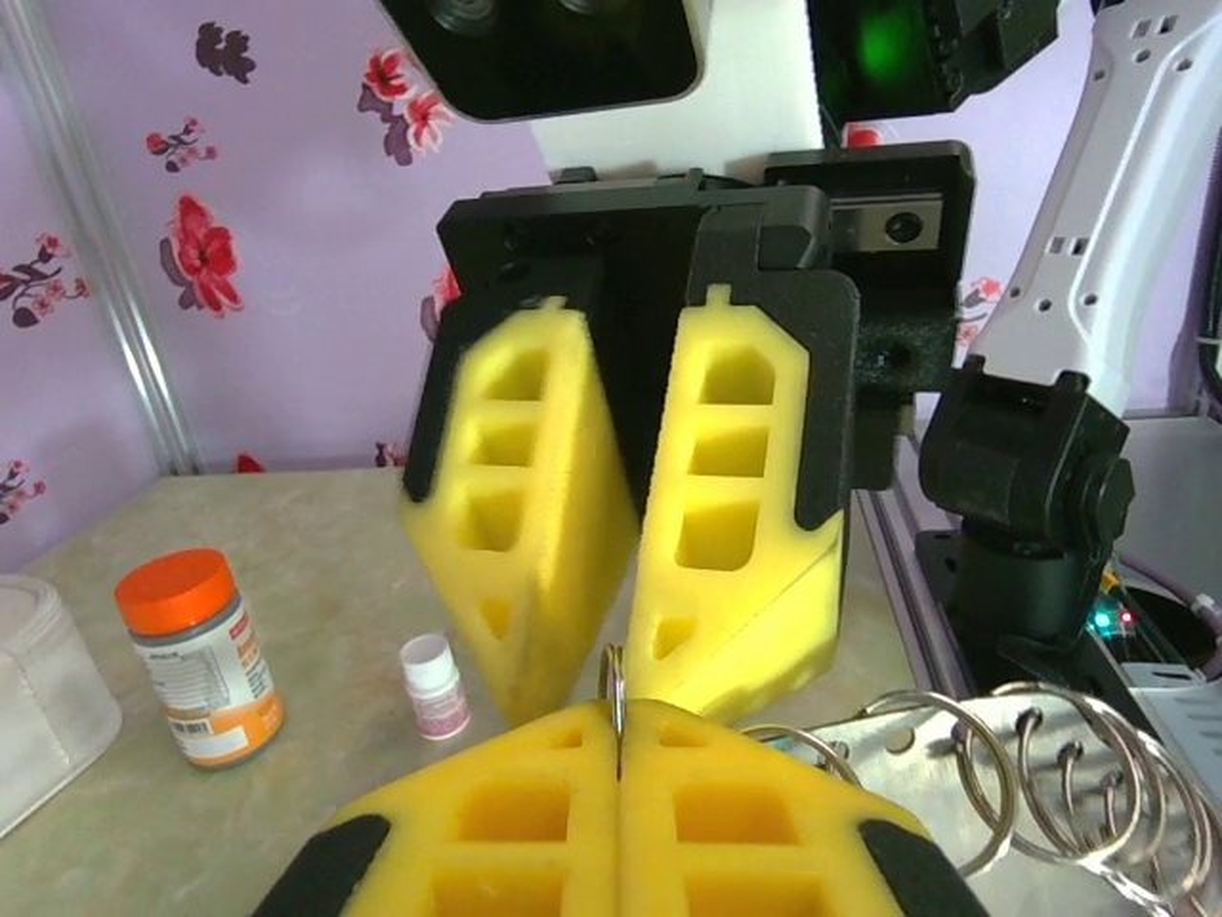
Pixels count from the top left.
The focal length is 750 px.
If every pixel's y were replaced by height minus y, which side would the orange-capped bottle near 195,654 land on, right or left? left
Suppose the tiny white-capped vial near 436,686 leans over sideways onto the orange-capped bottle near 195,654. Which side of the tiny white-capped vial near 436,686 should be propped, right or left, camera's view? left
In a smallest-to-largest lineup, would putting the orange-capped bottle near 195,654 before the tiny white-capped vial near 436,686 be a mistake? yes
